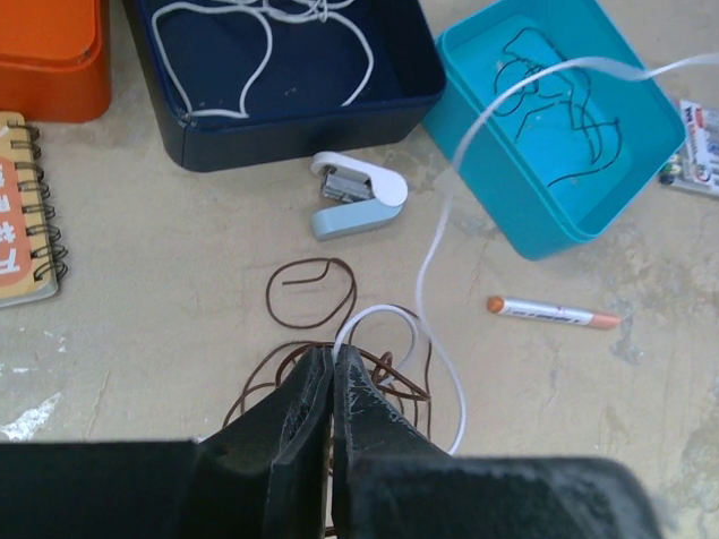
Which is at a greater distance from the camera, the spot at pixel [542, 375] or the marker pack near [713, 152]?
Of the spot at pixel [542, 375] and the marker pack near [713, 152], the one with the larger depth is the marker pack near [713, 152].

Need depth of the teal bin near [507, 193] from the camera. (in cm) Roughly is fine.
The camera is separated from the teal bin near [507, 193] by 36 centimetres.

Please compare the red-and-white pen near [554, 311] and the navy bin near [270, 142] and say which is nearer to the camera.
Of the red-and-white pen near [554, 311] and the navy bin near [270, 142], the shallower in depth is the navy bin.

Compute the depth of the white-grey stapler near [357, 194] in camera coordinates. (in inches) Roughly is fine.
The range from the camera to the white-grey stapler near [357, 194] is 13 inches.

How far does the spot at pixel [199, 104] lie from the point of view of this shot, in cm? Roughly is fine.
The estimated depth of the spot at pixel [199, 104] from the camera is 32 centimetres.

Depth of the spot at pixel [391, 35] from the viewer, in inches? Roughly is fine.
The camera sees the spot at pixel [391, 35] at a depth of 15 inches.

